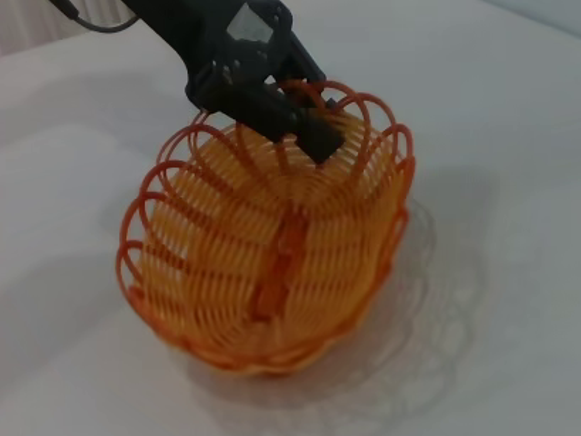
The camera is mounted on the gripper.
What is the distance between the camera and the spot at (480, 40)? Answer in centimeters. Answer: 65.6 centimeters.
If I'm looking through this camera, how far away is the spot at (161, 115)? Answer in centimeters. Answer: 62.1 centimeters.
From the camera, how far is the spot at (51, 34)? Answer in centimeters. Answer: 174.4 centimeters.
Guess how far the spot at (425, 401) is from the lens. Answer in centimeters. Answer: 34.9 centimeters.
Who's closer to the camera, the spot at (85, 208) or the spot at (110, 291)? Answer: The spot at (110, 291).
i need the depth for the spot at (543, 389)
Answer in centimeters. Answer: 34.6 centimeters.
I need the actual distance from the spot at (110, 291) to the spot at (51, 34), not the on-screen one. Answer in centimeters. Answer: 141.4 centimeters.
